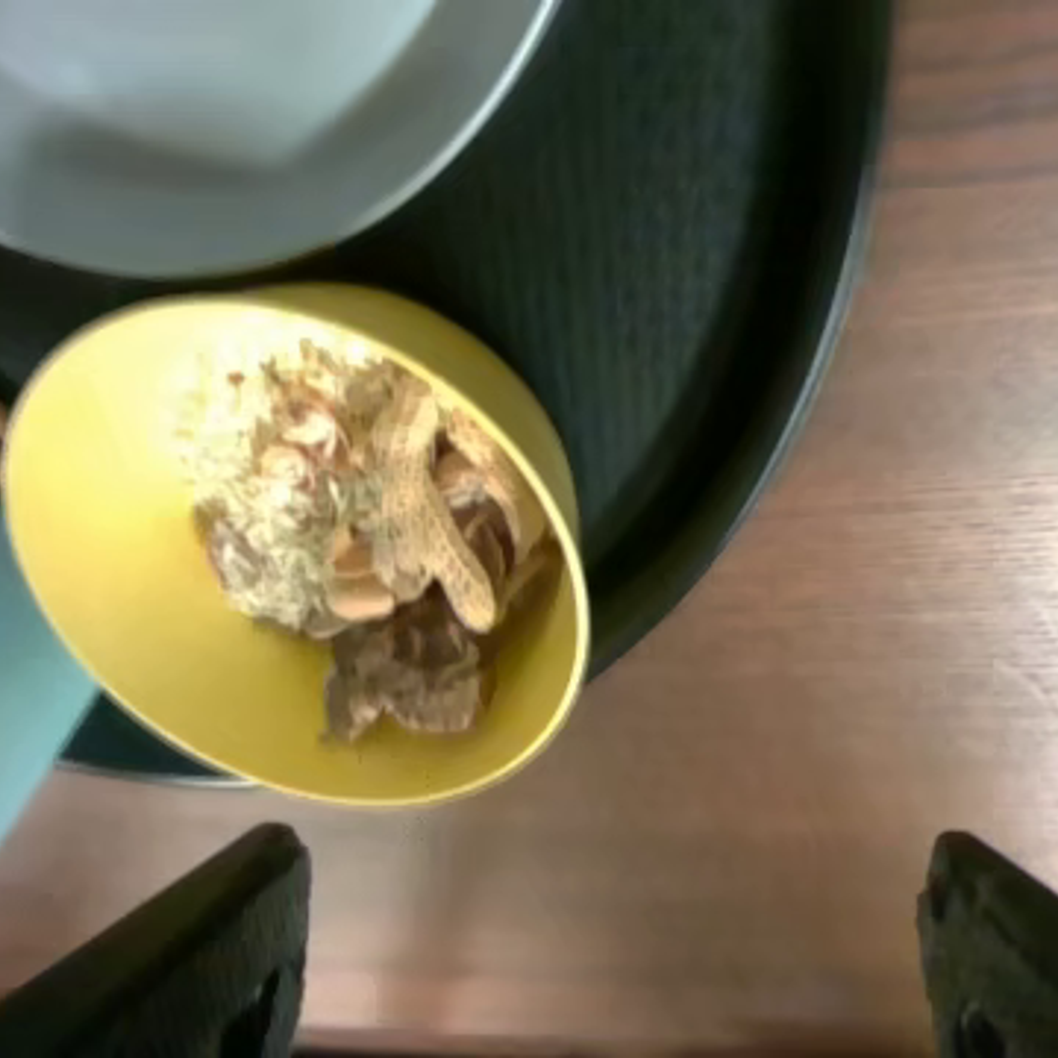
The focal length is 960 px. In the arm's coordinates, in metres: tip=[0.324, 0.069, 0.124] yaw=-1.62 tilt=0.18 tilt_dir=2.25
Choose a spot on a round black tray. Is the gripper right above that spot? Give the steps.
Round black tray: pixel (633, 236)
Going straight down, the gripper lands at: (695, 383)
Gap right in the picture ≈ -0.015 m
Gap up in the picture ≈ 0.030 m
Picture right, in the arm's axes = (cos(yaw), sin(yaw)) = (cos(-1.62), sin(-1.62)) = (-0.049, -0.999)
Picture up, in the arm's axes = (-sin(yaw), cos(yaw)) = (0.999, -0.049)
Move = gap right · picture right + gap up · picture up = -0.015 · (-0.049, -0.999) + 0.030 · (0.999, -0.049) = (0.031, 0.014) m
Goal = tip + move = (0.324, 0.069) + (0.031, 0.014) = (0.355, 0.083) m
Length of the move = √(0.031² + 0.014²) = 0.034 m
Lined up (within 0.02 m)? 0.034 ≥ 0.02, so no
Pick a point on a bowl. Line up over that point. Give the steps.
Bowl: pixel (216, 677)
Going straight down, the gripper lands at: (695, 383)
Gap right in the picture ≈ -0.108 m
Gap up in the picture ≈ -0.069 m
Picture right, in the arm's axes = (cos(yaw), sin(yaw)) = (cos(-1.62), sin(-1.62)) = (-0.049, -0.999)
Picture up, in the arm's axes = (-sin(yaw), cos(yaw)) = (0.999, -0.049)
Move = gap right · picture right + gap up · picture up = -0.108 · (-0.049, -0.999) + (-0.069) · (0.999, -0.049) = (-0.064, 0.111) m
Goal = tip + move = (0.324, 0.069) + (-0.064, 0.111) = (0.260, 0.180) m
Length of the move = √((-0.064)² + 0.111²) = 0.128 m
Lined up already (within 0.02 m)? 0.128 ≥ 0.02, so no
